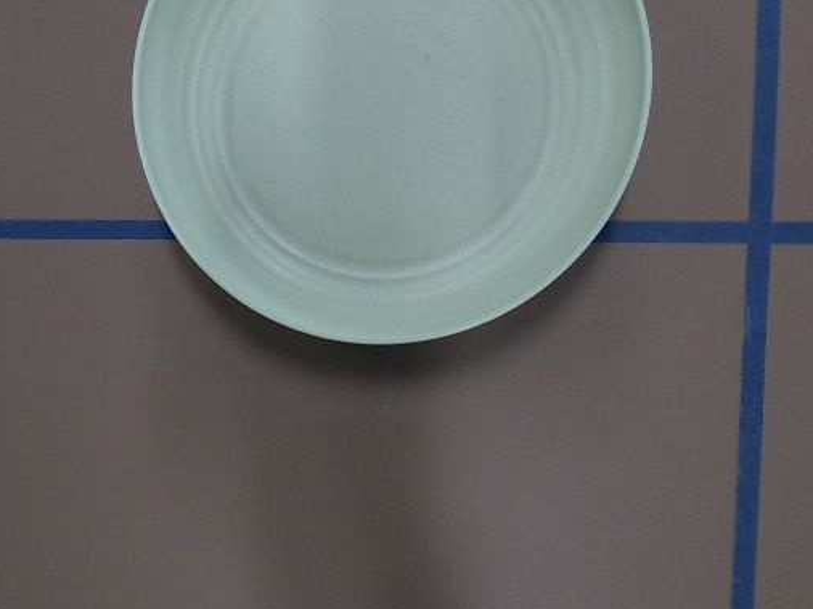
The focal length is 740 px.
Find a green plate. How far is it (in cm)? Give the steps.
Location: (383, 153)
Endpoints: (142, 158), (635, 158)
Size in pixels = 635 - 142 = 493 px
Actual size ≈ 22.0 cm
Distance from the camera = focal length · actual size / size in pixels = 740 · 22.0 / 493 = 33.0 cm
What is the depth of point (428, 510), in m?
0.366
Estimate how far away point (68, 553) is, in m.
0.392
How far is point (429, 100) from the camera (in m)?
0.353
